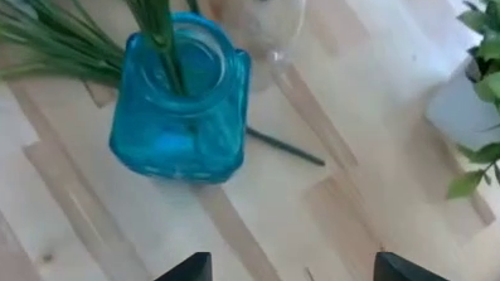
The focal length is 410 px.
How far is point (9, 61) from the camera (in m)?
0.281
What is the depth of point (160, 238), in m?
0.282
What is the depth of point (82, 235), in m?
0.273
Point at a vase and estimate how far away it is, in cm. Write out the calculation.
Location: (179, 131)
Edge pixels: (172, 177), (194, 14)
Size in the image = sqrt((194 - 172)^2 + (177 - 14)^2) = 164 px
Real size ≈ 8.1 cm
Depth = focal length * real size / size in the image = 410 * 8.1 / 164 = 20.2 cm
